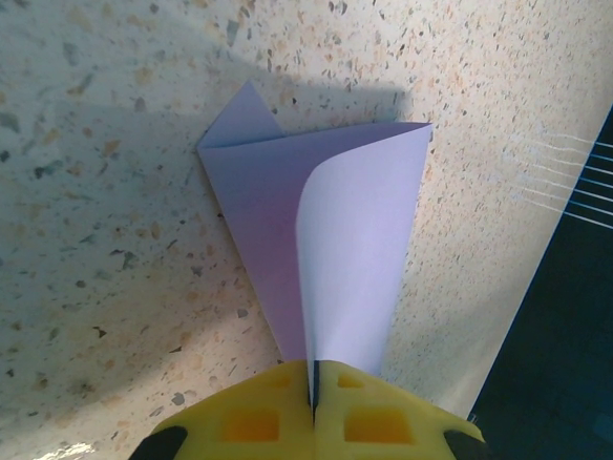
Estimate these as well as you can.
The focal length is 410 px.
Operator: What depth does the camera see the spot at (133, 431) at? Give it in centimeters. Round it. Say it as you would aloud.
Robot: Ten centimetres
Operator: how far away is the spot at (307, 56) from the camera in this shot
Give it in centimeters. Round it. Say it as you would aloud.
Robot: Nine centimetres
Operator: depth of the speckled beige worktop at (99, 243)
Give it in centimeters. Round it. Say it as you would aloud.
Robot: Seven centimetres
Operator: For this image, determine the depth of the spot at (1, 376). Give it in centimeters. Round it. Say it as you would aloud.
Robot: Seven centimetres
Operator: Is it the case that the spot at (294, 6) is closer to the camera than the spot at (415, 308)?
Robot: Yes
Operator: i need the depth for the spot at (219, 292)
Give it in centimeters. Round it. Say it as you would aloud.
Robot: Ten centimetres
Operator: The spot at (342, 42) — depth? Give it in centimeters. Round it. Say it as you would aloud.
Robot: Ten centimetres
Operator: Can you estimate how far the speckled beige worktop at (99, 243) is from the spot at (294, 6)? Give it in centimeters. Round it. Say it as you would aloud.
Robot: Six centimetres
